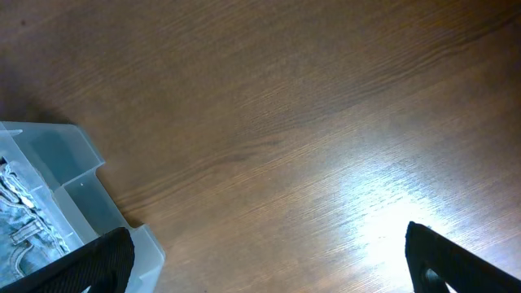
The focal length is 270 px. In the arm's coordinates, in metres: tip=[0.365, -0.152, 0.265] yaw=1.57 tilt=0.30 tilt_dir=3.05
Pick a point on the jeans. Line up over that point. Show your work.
Jeans: at (33, 247)
Where the gripper would land: (253, 144)
Error right in the image: about -0.236 m
Error up in the image: about -0.099 m
Image right, in the arm's axes = (cos(yaw), sin(yaw)) = (cos(1.57), sin(1.57)) = (0.001, 1.000)
Image up, in the arm's axes = (-sin(yaw), cos(yaw)) = (-1.000, 0.001)
Move = error right * image right + error up * image up = -0.236 * (0.001, 1.000) + (-0.099) * (-1.000, 0.001) = (0.099, -0.236) m
Goal = tip + move = (0.365, -0.152) + (0.099, -0.236) = (0.464, -0.388) m
Distance to move = sqrt(0.099^2 + (-0.236)^2) = 0.256 m
Lined up before moving (within 0.02 m)? 0.256 >= 0.02, so no
